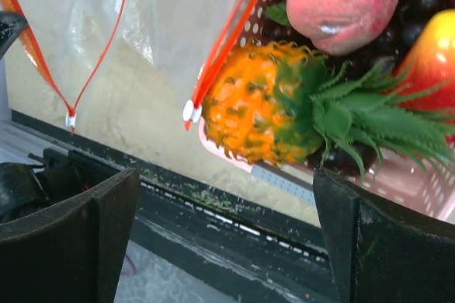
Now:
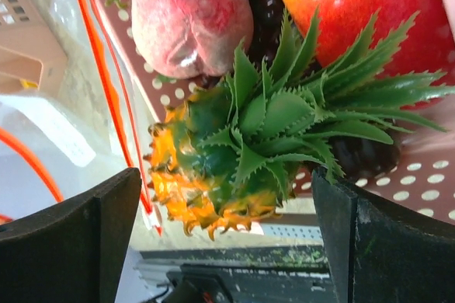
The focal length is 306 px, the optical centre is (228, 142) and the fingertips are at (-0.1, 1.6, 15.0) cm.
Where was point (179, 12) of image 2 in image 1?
[371, 4]
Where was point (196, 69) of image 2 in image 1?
[321, 36]
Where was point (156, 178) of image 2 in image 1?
[239, 91]
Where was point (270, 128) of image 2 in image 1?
[365, 120]
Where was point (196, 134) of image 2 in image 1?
[302, 85]
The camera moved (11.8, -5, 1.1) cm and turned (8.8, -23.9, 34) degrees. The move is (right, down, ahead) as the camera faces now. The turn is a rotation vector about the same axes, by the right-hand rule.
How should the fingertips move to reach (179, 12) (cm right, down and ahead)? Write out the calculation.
Match in image 1: (371, 4)
Lens distortion: small
Without the rotation = (371, 4) rotated by (-8.8, 23.9, -34) degrees = (420, -76)
Parallax in x = 420 - 179 = 241 px
Pixels from centre = 420 - 228 = 192 px
Depth = (focal length · move right - pixels from centre · move ahead) / parallax = (306 · 11.8 - 192 · 1.1) / 241 = (3610.8 - 211.2) / 241 = 3399.6 / 241 = 14.1 cm
Right of the camera = (x - centre x) · depth / focal length = (179 - 228) · 14.1 / 306 = -2.3 cm
Down from the camera = (y - centre y) · depth / focal length = (12 - 142) · 14.1 / 306 = -6.0 cm
Offset = (right, down, depth) - fingertips = (-2.3, -6.0, 14.1) - (-0.1, 1.6, 15.0) = (-2.2, -7.6, -0.9) cm
If I closed now, would that point be between the fingertips? no
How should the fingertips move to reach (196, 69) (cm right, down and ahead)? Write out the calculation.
Match in image 1: (321, 36)
Lens distortion: small
Without the rotation = (321, 36) rotated by (-8.8, 23.9, -34) degrees = (391, -7)
Parallax in x = 391 - 196 = 195 px
Pixels from centre = 391 - 228 = 163 px
Depth = (focal length · move right - pixels from centre · move ahead) / parallax = (306 · 11.8 - 163 · 1.1) / 195 = (3610.8 - 179.3) / 195 = 3431.5 / 195 = 17.6 cm
Right of the camera = (x - centre x) · depth / focal length = (196 - 228) · 17.6 / 306 = -1.8 cm
Down from the camera = (y - centre y) · depth / focal length = (69 - 142) · 17.6 / 306 = -4.2 cm
Offset = (right, down, depth) - fingertips = (-1.8, -4.2, 17.6) - (-0.1, 1.6, 15.0) = (-1.7, -5.8, 2.6) cm
If I closed now, would that point be between the fingertips? no
